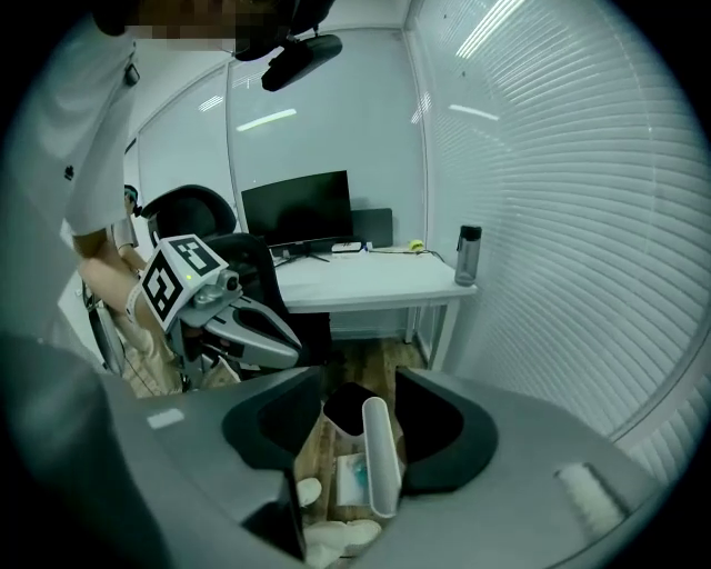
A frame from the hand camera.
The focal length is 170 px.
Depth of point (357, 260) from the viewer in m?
0.870
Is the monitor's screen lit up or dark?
Dark.
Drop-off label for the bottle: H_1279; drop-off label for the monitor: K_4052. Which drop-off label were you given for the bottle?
The bottle's drop-off label is H_1279.
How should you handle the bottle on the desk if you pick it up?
Grip its sides gently, keep upright.
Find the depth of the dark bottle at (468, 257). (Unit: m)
0.500
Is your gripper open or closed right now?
It looks open.
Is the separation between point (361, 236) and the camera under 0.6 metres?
No.
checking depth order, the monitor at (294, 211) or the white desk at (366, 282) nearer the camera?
white desk
